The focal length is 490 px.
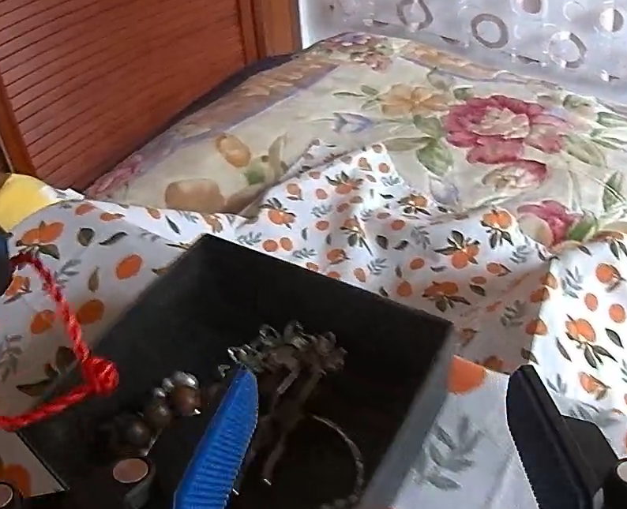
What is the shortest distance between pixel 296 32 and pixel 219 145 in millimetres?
1584

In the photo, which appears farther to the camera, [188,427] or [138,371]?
[138,371]

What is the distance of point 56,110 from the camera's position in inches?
32.53

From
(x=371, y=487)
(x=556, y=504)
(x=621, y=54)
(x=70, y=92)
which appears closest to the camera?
(x=556, y=504)

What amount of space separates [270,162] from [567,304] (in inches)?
23.39

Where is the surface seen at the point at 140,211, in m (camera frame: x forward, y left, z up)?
(0.472, 0.176, 0.042)

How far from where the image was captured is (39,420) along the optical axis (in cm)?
16.4

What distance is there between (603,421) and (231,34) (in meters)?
1.226

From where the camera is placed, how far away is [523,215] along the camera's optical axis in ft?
2.307

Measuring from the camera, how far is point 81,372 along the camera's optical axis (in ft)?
0.596

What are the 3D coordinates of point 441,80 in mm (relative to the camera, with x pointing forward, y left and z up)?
(1118, -308, 433)

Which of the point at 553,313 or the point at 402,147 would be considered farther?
the point at 402,147

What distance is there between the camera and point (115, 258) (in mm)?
318

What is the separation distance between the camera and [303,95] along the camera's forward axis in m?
1.028

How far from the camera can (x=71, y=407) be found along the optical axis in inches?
6.99

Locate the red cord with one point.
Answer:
[21,400]

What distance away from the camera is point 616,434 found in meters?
0.173

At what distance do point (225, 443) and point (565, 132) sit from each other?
1003mm

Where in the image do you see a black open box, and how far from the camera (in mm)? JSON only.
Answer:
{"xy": [416, 400], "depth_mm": 149}
